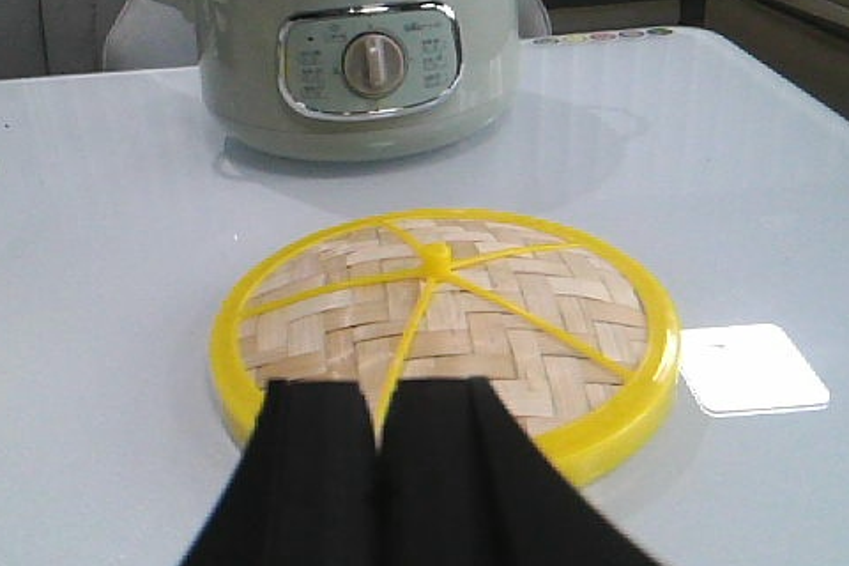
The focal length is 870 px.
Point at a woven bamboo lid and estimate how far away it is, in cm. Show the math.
Pixel: (529, 305)
Endpoints: (224, 307), (676, 366)
Span in pixels = sqrt((676 - 224)^2 + (366 - 307)^2) = 456 px
Actual span ≈ 21.4 cm
Distance = focal length * actual span / span in pixels = 870 * 21.4 / 456 = 40.8 cm
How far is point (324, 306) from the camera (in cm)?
40.8
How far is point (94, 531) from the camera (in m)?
0.34
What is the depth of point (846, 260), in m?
0.47
